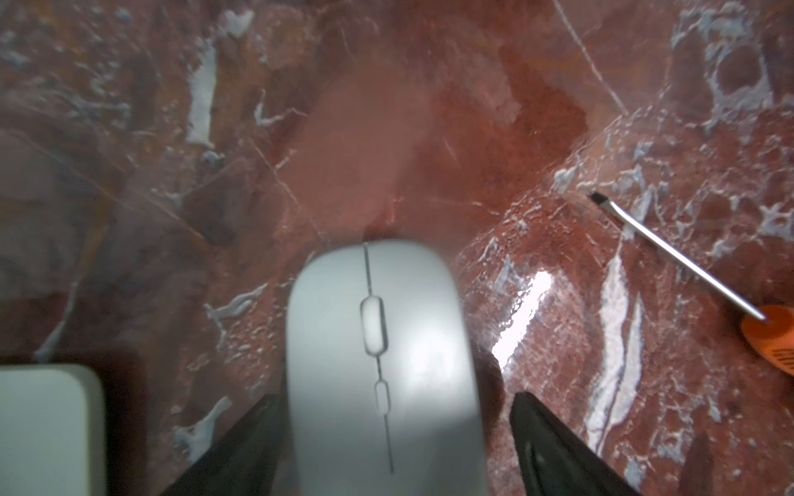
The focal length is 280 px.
### To aim the TCP right at the mouse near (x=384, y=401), is that up or down in the image?
a: down b: up
b

### Sideways adjustment for the mouse?
Left 0.004 metres

